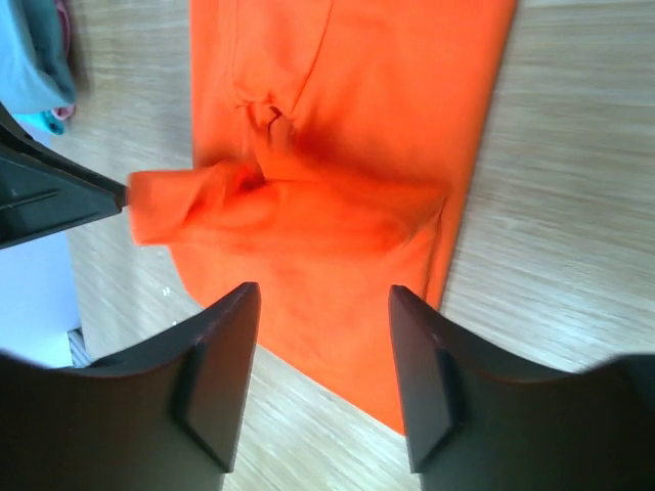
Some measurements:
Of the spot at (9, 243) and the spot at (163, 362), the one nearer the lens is the spot at (163, 362).
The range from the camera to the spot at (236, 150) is 11 in.
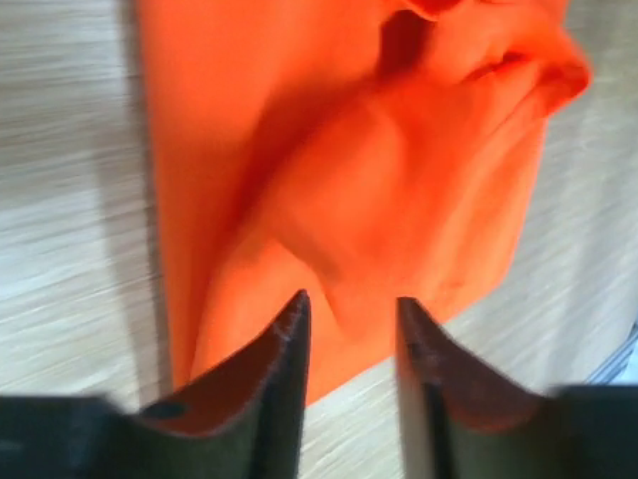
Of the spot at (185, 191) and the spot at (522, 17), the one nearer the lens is the spot at (185, 191).
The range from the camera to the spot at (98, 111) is 6 in.
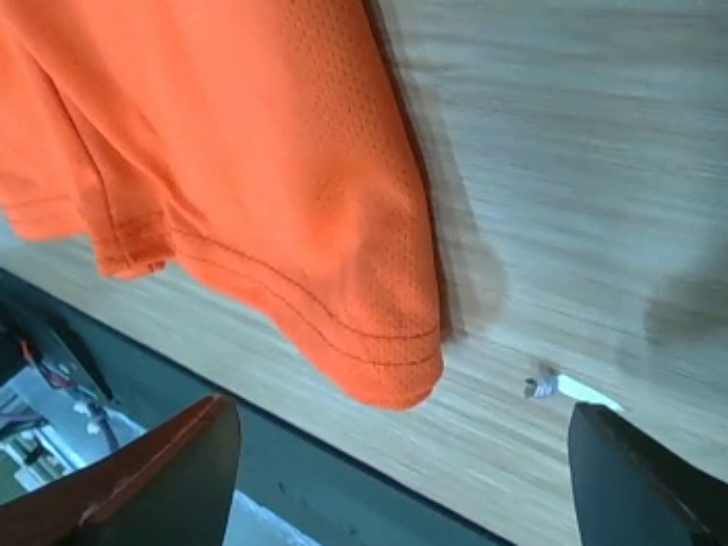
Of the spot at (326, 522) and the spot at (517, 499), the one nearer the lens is the spot at (517, 499).
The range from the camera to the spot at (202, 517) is 5 in.
